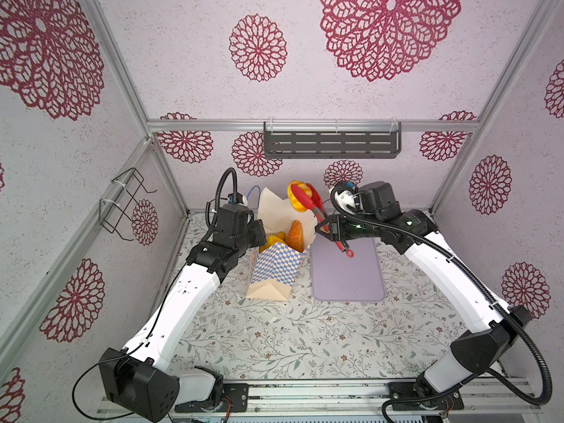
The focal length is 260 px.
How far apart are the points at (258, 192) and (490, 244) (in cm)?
83.9
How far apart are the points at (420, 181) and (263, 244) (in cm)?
82.5
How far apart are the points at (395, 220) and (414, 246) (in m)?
0.067
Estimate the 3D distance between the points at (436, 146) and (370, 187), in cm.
68.5
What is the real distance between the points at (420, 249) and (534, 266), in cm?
54.7
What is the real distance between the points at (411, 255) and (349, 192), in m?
0.215
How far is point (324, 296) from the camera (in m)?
0.952
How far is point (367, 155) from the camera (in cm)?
95.1
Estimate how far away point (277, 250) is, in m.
0.787
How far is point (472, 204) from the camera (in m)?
1.031
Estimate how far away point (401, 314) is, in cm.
91.8
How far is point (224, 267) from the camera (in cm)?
52.4
